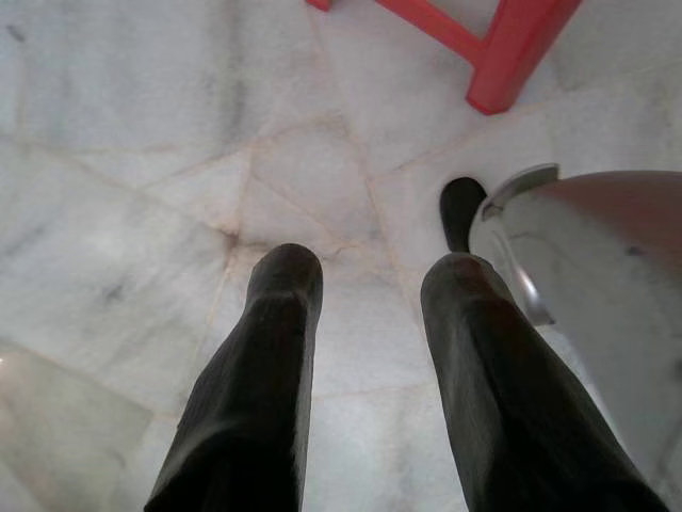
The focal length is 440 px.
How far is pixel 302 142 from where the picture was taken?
2.040ft

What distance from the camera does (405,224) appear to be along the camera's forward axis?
62.1cm

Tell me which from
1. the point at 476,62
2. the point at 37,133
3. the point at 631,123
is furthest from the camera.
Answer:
the point at 37,133

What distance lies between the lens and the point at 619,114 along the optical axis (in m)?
0.576

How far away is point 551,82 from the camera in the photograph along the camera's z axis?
22.80 inches

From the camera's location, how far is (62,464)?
0.737m

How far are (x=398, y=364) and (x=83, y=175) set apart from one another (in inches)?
22.13

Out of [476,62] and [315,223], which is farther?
[315,223]

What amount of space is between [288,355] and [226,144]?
620 mm

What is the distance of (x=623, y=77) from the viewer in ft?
1.874

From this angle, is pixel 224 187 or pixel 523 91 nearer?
pixel 523 91

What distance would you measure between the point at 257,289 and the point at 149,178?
0.647 meters

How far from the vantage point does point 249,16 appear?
0.609 meters

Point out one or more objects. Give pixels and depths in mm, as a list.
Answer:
- red stool leg (510, 54): 431 mm

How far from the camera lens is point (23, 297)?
709 mm

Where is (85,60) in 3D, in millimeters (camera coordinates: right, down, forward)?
(-386, -297, 647)

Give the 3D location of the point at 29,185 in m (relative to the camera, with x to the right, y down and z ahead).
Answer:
(-0.495, -0.114, 0.680)

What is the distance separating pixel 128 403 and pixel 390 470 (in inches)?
17.14
